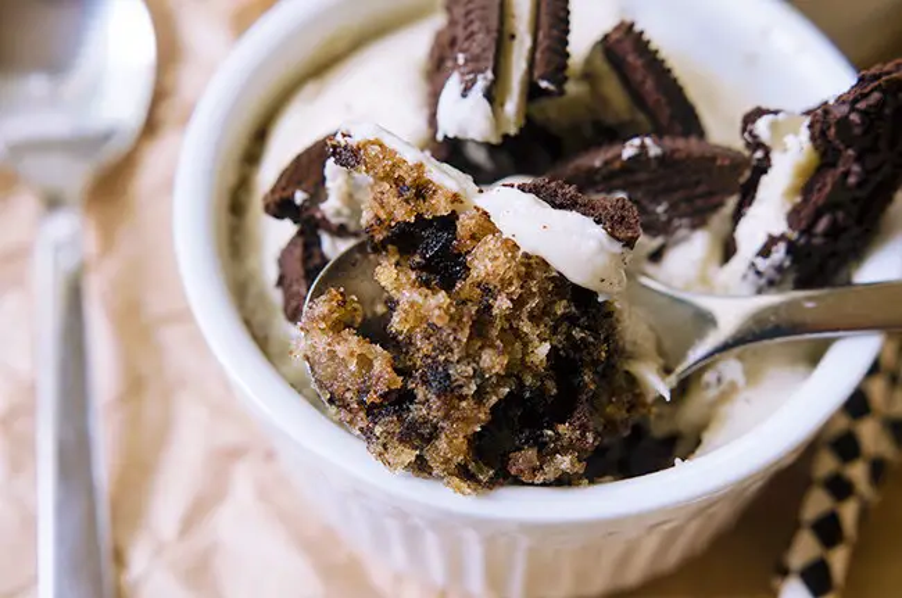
Compute the depth of the chocolate sandwich cookie piece at (661, 179) in camera coordinates.
A) 22 centimetres
B) 31 centimetres
C) 45 centimetres
Answer:
A
